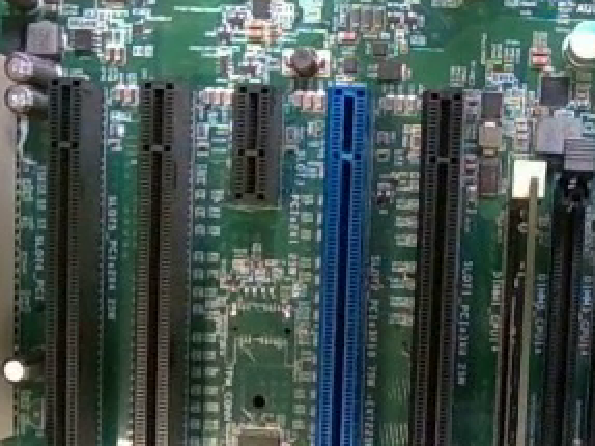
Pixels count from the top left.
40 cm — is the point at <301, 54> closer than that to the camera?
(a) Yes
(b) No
(a) Yes
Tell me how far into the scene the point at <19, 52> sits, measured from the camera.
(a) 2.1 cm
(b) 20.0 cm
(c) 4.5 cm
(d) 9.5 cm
(b) 20.0 cm
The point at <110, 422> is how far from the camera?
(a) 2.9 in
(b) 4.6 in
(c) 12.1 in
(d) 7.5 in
(d) 7.5 in
